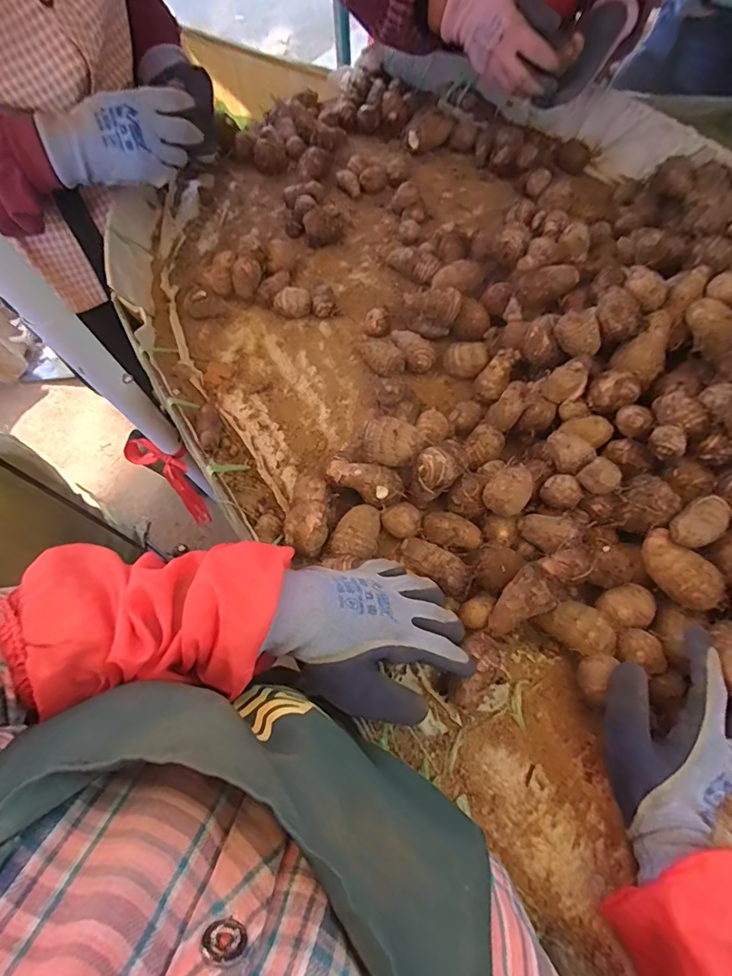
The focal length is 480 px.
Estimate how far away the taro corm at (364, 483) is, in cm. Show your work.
Edges: (326, 469), (403, 494)
Physical size ≈ 7.5 cm
Apparent size = √((403 − 326)² + (494 − 469)²) = 81 px
Depth = focal length × physical size ÷ apparent size = 480 × 7.5 ÷ 81 = 44.4 cm
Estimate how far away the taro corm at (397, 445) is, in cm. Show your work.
Edges: (362, 442), (424, 442)
Physical size ≈ 5.8 cm
Apparent size = 424 − 362 = 62 px
Depth = focal length × physical size ÷ apparent size = 480 × 5.8 ÷ 62 = 44.9 cm
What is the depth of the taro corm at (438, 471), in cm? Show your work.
Edges: (458, 445), (412, 494)
Physical size ≈ 6.1 cm
Apparent size = √((458 − 412)² + (494 − 445)²) = 67 px
Depth = focal length × physical size ÷ apparent size = 480 × 6.1 ÷ 67 = 43.7 cm
